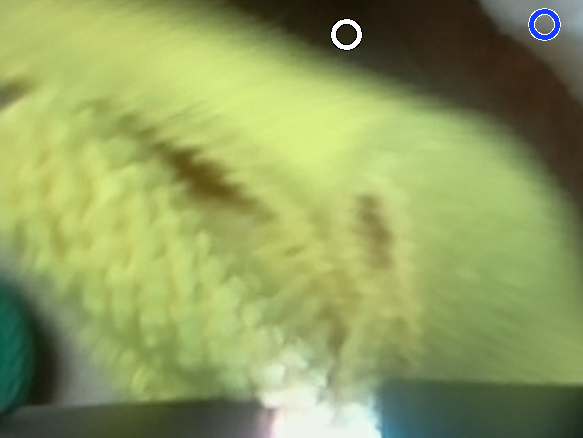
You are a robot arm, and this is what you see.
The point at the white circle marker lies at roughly 15.0 cm from the camera.
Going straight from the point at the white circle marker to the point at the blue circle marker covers 10.0 cm.
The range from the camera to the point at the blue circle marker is 5.4 cm.
